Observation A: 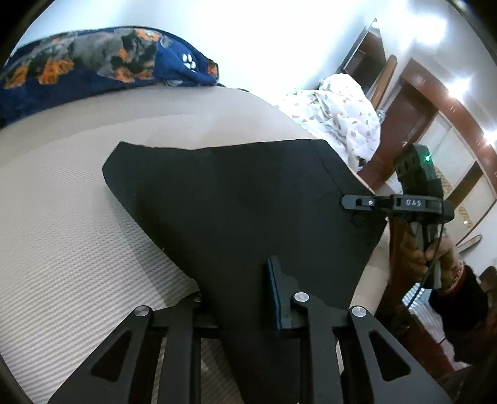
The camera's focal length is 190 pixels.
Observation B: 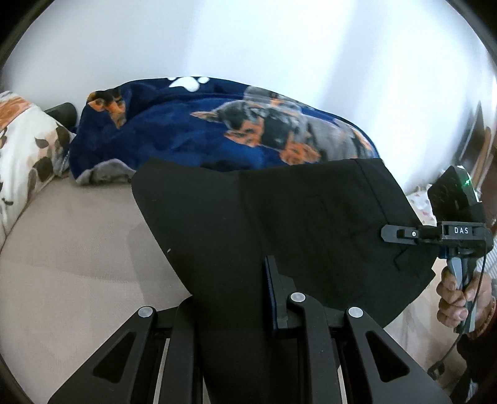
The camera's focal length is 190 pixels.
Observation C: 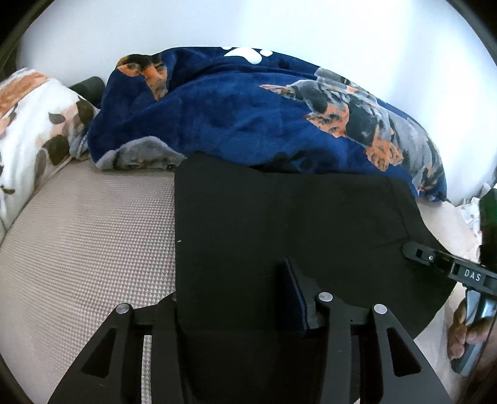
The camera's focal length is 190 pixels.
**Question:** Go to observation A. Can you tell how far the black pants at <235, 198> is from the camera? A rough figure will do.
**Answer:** About 16 cm.

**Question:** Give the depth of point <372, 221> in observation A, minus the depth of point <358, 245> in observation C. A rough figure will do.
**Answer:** 8 cm.

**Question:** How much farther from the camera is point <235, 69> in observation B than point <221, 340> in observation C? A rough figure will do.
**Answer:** 26 cm.

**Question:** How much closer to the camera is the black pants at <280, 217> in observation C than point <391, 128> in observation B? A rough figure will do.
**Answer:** 37 cm.

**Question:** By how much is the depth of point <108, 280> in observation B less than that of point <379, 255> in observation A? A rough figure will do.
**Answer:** 9 cm.

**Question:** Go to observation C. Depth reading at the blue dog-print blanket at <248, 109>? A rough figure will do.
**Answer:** About 19 cm.

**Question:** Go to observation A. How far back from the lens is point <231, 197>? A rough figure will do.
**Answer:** About 16 cm.

